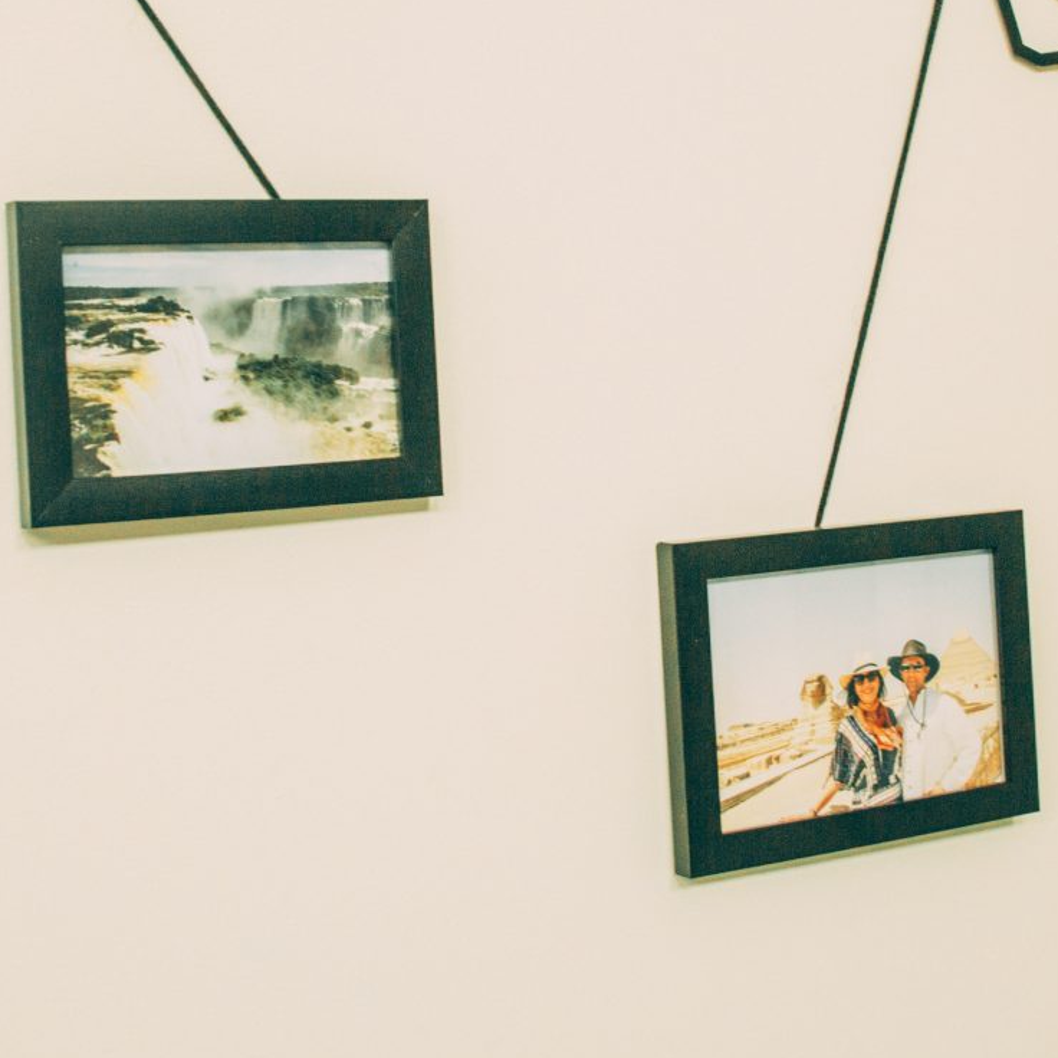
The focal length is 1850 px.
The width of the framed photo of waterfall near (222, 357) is 0.18 m.
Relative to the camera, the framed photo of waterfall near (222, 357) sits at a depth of 0.78 m.
